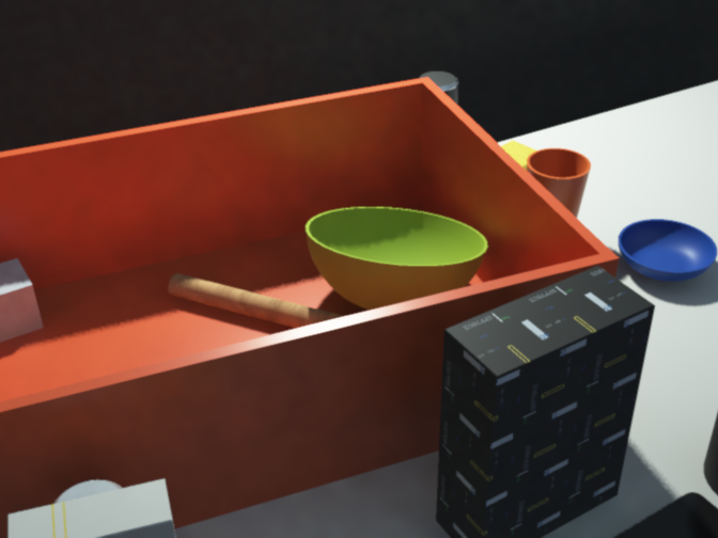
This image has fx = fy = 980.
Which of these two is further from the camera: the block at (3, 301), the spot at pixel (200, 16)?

The spot at pixel (200, 16).

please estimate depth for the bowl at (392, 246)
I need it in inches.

43.5 inches.

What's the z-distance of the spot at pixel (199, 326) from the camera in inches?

40.6 inches.

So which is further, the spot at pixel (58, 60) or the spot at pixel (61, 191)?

The spot at pixel (58, 60).

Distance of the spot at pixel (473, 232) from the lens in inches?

41.5 inches.

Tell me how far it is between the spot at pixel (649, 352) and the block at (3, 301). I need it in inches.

25.9 inches.

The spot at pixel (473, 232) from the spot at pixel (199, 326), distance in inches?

12.2 inches.

